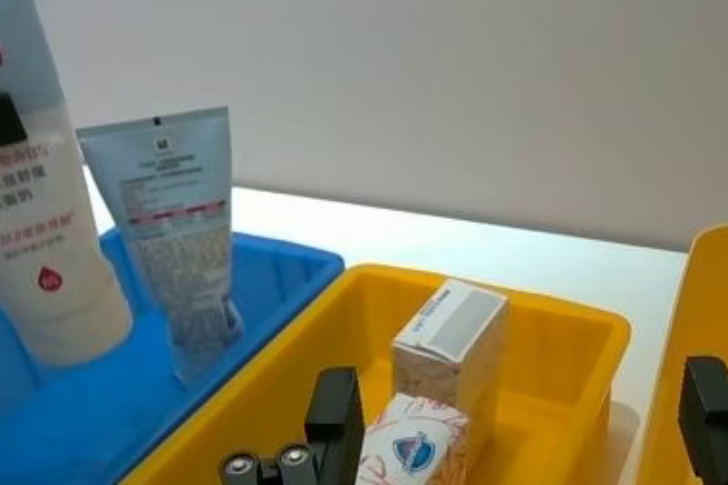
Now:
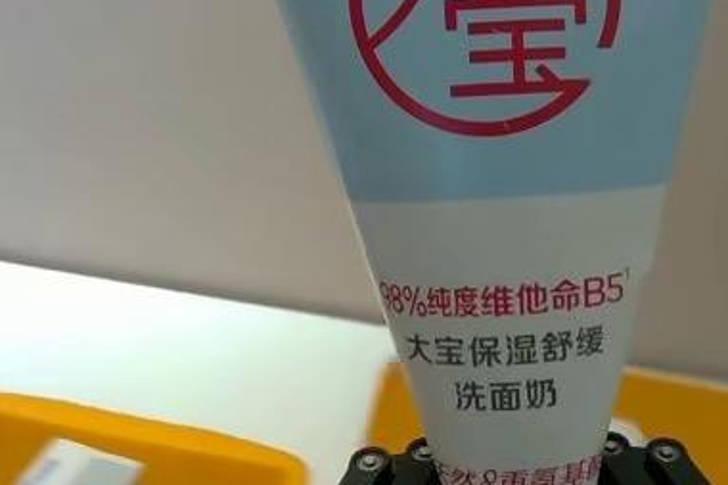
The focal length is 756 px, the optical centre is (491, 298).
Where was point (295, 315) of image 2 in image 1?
[603, 239]
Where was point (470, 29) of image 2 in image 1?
moved
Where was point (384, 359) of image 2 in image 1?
[682, 272]
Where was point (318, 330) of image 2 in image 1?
[623, 251]
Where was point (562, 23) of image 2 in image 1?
moved
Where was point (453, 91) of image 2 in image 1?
moved
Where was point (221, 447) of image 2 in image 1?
[555, 311]
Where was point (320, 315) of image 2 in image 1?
[624, 241]
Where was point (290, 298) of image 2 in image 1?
[597, 226]
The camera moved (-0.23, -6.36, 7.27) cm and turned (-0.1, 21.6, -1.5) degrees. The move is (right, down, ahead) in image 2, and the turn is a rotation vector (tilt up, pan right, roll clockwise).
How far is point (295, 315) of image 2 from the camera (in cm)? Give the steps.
Match in image 1: (603, 239)
Lens distortion: small
Without the rotation = (603, 239) rotated by (0.1, -21.6, 1.5) degrees = (316, 236)
Disparity in y = 236 - 315 = -79 px
Pixels from centre = 236 - 298 = -62 px
Depth = (focal length · move down - pixels from centre · move ahead) / disparity = (756 · (-6.36) - (-62) · 7.27) / (-79) = (-4808.16 - (-450.74)) / (-79) = -4357.42 / (-79) = 55.2 cm
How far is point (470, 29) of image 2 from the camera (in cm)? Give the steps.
Match in image 1: it moved, so can't triangulate
Estimated depth ≈ 8.1 cm
